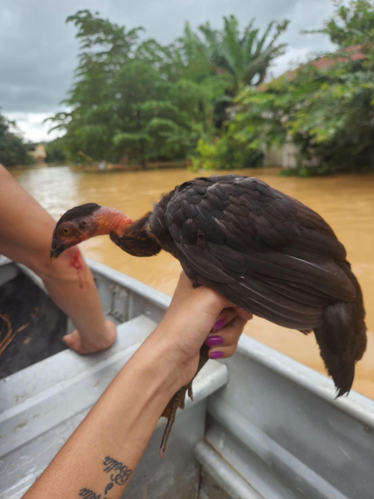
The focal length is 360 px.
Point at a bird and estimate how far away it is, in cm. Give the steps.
Position in the image: (244, 262)
Opposite edges: (75, 207), (364, 314)
Size in pixels = √((364 − 75)² + (314 − 207)²) = 308 px
Actual size ≈ 38.0 cm
Distance = focal length × actual size / size in pixels = 360 × 38.0 / 308 = 44.4 cm
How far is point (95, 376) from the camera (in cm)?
56.3
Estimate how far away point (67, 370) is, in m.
0.578
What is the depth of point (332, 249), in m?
0.447
